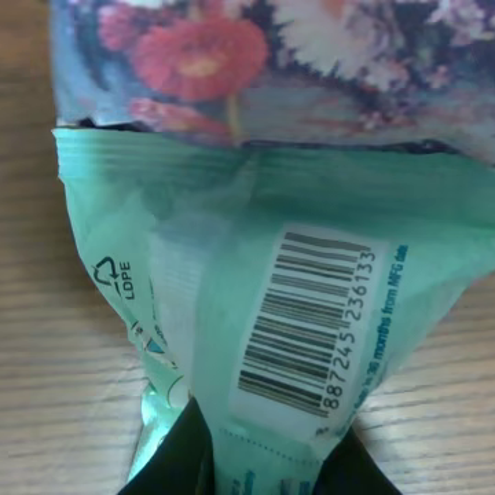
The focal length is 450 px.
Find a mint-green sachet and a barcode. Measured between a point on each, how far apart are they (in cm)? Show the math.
Mint-green sachet: pixel (282, 260), depth ≈ 7.3 cm
Barcode: pixel (297, 370), depth ≈ 6.7 cm
Gap across the image ≈ 1.6 cm
Depth gap = 7.3 - 6.7 = 0.6 cm
Distance = √(gap across the image² + depth gap²) = √(1.6² + 0.6²) = 1.7 cm
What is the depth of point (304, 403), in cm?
6.5
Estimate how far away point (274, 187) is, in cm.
8.5
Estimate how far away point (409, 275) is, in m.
0.071
